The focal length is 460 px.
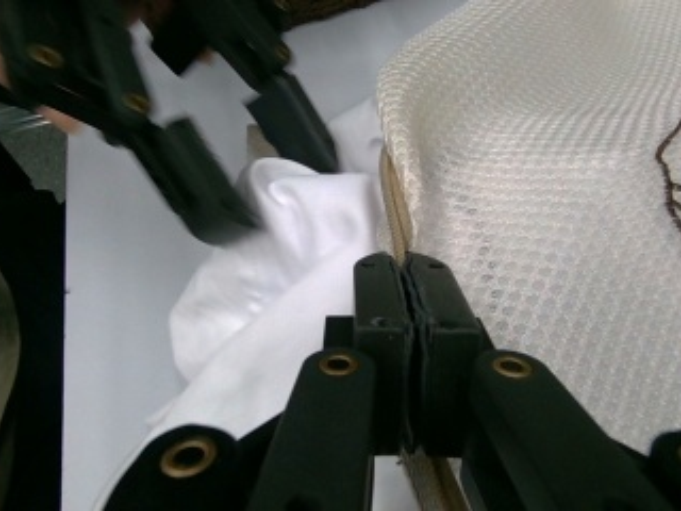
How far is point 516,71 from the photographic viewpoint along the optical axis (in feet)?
0.686

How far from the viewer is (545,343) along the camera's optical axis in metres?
0.170

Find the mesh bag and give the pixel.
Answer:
(582, 192)

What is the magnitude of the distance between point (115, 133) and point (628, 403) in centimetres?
19.5

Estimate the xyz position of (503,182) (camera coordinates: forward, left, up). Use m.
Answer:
(0.198, -0.070, 0.032)

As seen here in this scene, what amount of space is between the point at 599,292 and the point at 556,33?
0.124 metres

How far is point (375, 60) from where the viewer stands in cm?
29.5

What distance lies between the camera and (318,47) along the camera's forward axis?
30.8 centimetres

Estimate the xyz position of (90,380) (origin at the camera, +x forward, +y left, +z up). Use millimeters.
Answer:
(236, 127, -63)

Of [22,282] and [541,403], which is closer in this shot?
[541,403]

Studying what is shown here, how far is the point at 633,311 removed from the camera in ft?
0.586

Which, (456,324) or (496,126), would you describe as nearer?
(456,324)

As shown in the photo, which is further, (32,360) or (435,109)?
(32,360)

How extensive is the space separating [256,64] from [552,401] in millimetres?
162

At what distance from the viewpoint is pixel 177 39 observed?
18.4cm

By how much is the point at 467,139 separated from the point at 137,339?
0.191 m

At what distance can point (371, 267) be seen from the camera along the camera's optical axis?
109mm

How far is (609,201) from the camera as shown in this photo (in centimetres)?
19.9
